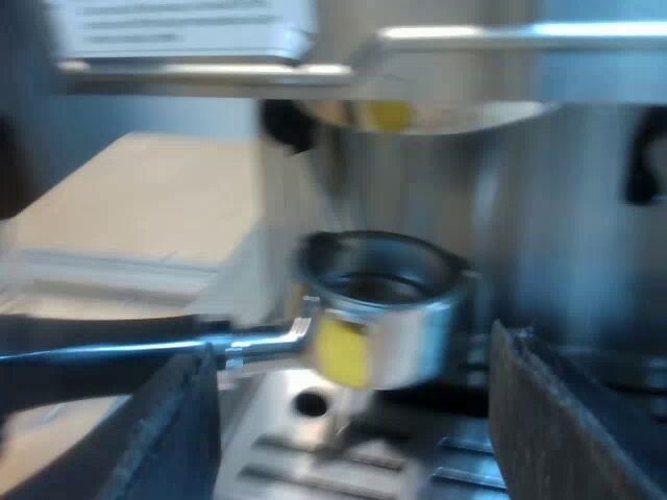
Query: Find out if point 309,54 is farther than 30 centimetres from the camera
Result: no
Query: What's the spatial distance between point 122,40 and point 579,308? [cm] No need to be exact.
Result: 23 centimetres
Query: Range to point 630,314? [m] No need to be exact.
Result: 0.29 metres
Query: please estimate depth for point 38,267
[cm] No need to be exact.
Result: 50 centimetres
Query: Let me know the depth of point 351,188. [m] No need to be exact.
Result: 0.29 metres
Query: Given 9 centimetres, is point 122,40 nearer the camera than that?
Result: no
